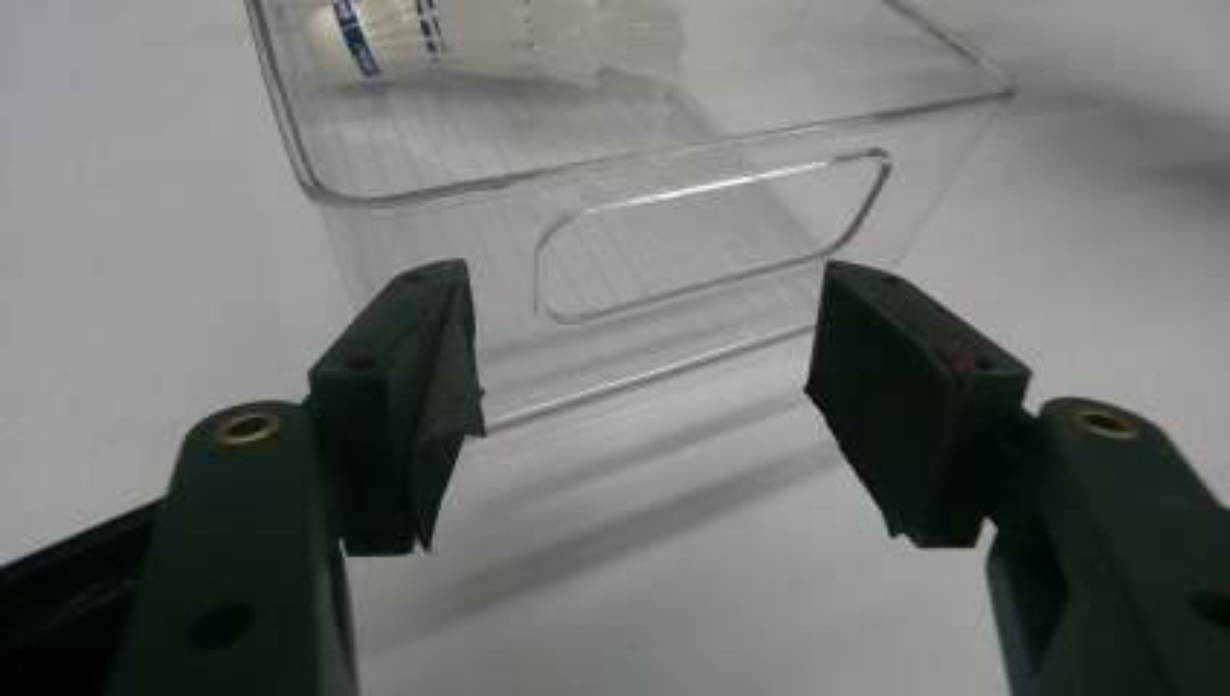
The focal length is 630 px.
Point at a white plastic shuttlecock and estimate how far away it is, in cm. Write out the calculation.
Location: (526, 39)
Edges: (308, 43), (683, 43)
Span in pixels = 683 − 308 = 375 px
Actual span ≈ 16.9 cm
Distance = focal length × actual span ÷ span in pixels = 630 × 16.9 ÷ 375 = 28.4 cm
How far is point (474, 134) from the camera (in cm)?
23.9
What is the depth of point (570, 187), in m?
0.107
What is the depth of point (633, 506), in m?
0.152
